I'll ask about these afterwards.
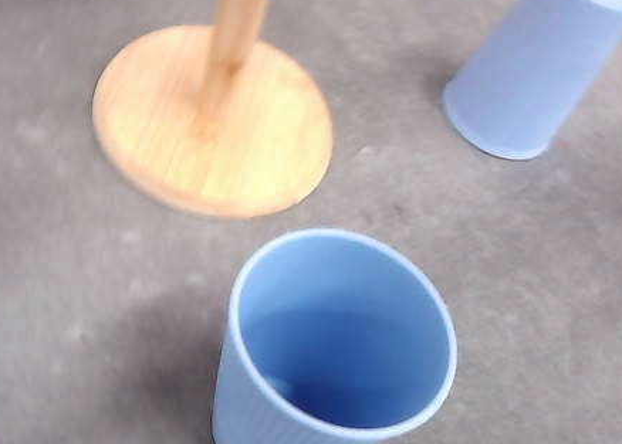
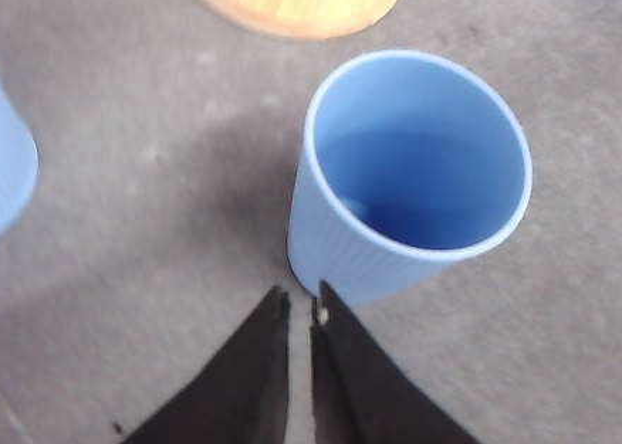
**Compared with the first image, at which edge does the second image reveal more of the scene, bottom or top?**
Bottom.

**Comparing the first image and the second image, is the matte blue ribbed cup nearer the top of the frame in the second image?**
Yes.

